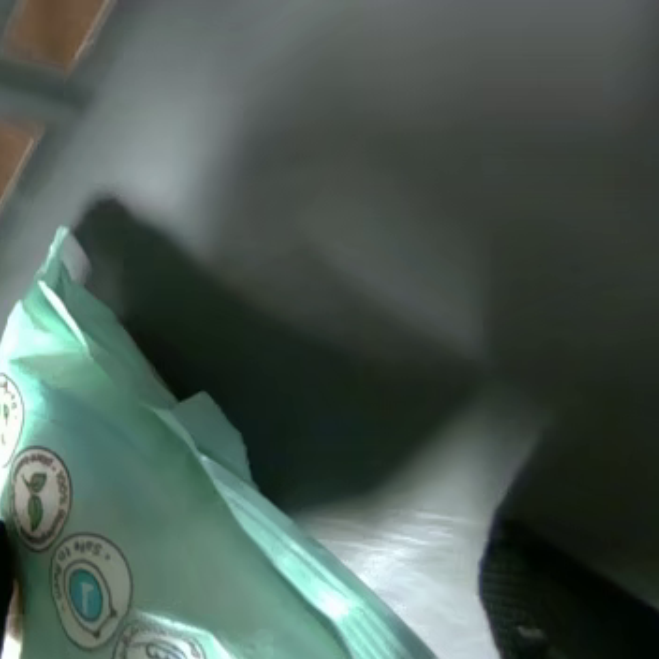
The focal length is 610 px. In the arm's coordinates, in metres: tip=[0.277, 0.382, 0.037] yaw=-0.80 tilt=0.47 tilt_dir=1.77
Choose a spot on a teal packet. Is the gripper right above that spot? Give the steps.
Teal packet: at (178, 583)
Spot straight below the gripper: (240, 553)
Gap right in the picture ≈ -0.001 m
Gap up in the picture ≈ 0.005 m (as if seen from straight overhead; perspective puts the point's pixel below the landing spot)
Picture right, in the arm's axes = (cos(yaw), sin(yaw)) = (cos(-0.80), sin(-0.80)) = (0.697, -0.717)
Picture up, in the arm's axes = (-sin(yaw), cos(yaw)) = (0.717, 0.697)
Move = gap right · picture right + gap up · picture up = -0.001 · (0.697, -0.717) + 0.005 · (0.717, 0.697) = (0.003, 0.004) m
New position = tip + move = (0.277, 0.382) + (0.003, 0.004) = (0.280, 0.386) m
Length of the move = √(0.003² + 0.004²) = 0.005 m
Lined up (within 0.02 m)? 0.005 < 0.02, so yes
